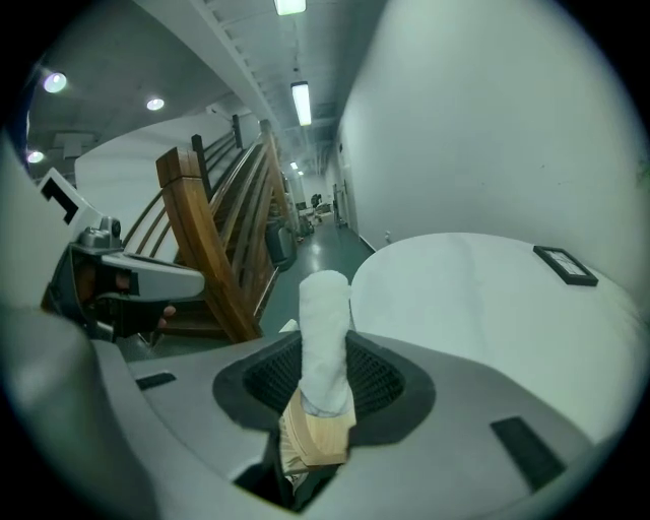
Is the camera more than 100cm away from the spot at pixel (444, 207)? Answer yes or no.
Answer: no
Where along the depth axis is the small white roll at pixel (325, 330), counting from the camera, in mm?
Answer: roughly 95mm
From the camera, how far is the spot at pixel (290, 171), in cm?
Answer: roughly 367.6cm
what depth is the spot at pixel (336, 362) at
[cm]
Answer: roughly 8.9cm
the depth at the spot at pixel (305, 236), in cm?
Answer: roughly 364.9cm
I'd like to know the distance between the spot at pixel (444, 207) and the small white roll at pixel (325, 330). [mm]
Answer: roughly 866mm
